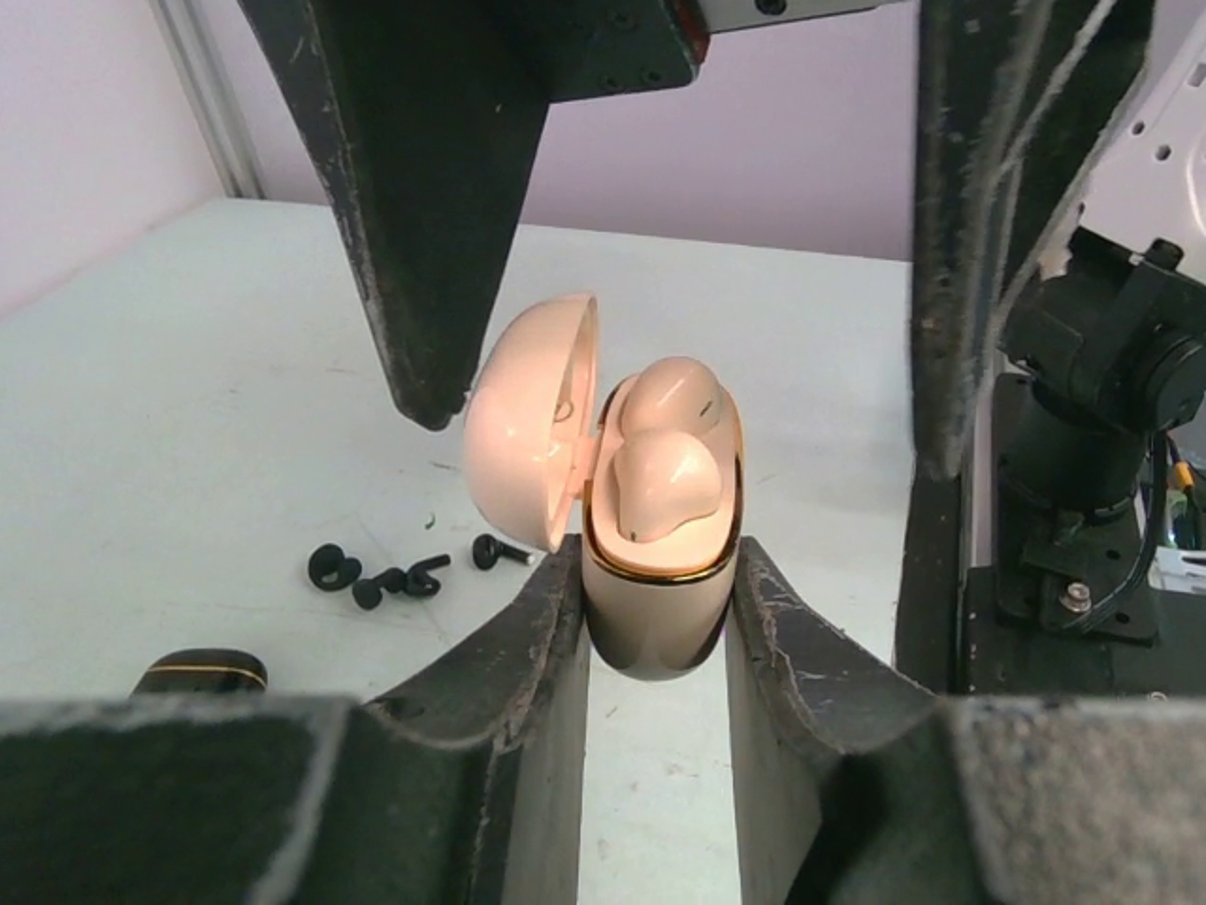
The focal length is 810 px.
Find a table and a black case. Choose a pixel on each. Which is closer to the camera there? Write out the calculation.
Table: pixel (104, 432), depth ≈ 51.6 cm
Black case: pixel (198, 674), depth ≈ 34.5 cm
Compare the depths: 34.5 < 51.6
Closer to the camera: black case
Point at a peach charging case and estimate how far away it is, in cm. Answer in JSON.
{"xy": [662, 598], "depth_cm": 10.7}
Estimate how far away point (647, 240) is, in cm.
69.7
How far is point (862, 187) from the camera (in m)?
0.680
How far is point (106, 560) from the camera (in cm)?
42.9
